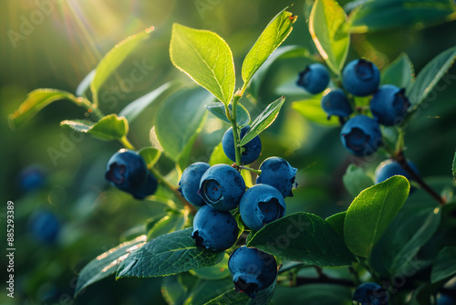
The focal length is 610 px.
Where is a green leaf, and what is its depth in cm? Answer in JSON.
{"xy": [168, 257], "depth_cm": 18.2}
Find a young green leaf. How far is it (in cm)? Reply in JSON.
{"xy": [303, 240], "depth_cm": 18.7}
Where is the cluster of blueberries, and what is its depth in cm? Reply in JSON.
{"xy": [248, 203], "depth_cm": 18.0}
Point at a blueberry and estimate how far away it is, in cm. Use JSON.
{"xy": [252, 269], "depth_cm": 18.1}
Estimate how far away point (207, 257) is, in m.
0.187
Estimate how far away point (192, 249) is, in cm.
18.9
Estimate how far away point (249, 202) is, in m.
0.180
